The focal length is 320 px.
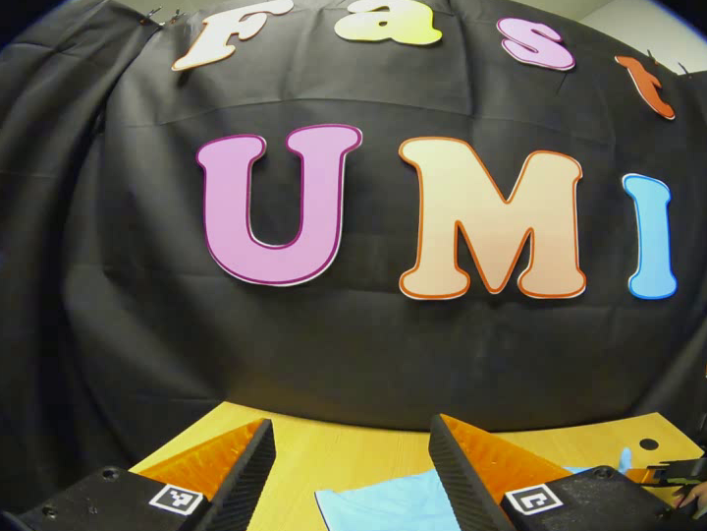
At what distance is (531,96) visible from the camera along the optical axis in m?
0.48

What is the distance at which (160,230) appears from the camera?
0.56 metres

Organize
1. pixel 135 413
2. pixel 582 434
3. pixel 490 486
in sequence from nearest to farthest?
pixel 490 486 < pixel 582 434 < pixel 135 413

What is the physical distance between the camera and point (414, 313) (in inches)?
19.35

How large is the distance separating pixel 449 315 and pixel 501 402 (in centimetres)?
22.7

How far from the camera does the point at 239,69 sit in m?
0.57

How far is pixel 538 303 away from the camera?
0.45 metres

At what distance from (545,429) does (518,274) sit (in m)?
0.38

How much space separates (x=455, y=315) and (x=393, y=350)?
12.4cm

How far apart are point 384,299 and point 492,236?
0.21m

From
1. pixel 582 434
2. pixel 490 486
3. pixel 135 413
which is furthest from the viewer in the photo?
pixel 135 413

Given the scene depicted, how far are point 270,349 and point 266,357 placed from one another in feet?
0.07

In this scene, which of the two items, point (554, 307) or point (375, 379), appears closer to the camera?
point (554, 307)

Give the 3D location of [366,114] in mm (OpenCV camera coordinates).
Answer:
(23, -315, 515)

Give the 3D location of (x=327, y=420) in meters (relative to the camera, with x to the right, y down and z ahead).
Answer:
(-0.052, 0.345, 0.549)

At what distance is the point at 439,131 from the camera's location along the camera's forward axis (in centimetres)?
49.9

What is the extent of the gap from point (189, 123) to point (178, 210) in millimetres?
244

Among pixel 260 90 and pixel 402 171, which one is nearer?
pixel 402 171

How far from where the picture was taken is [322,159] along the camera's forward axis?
491 millimetres

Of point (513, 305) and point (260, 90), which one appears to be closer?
point (513, 305)

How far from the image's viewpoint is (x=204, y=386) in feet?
1.93

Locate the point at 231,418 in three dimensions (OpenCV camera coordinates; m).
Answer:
(-0.247, 0.340, 0.523)

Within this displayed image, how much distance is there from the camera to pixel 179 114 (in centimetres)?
58.5
